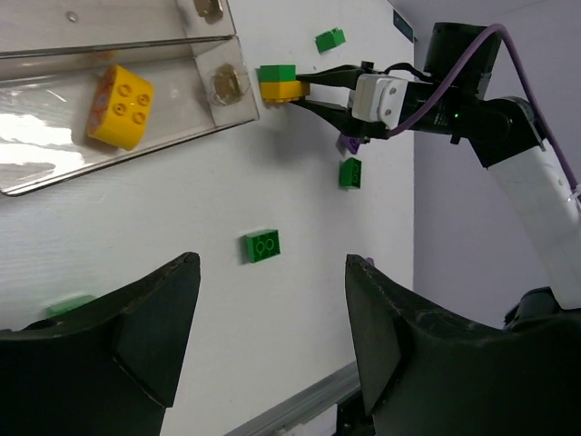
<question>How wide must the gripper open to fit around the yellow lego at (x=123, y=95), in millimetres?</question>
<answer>~47 mm</answer>
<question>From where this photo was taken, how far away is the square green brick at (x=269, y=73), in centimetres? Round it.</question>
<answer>~44 cm</answer>
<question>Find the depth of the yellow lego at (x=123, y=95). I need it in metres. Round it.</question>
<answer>~0.28 m</answer>
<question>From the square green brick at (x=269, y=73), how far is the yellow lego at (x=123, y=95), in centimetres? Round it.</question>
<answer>~21 cm</answer>
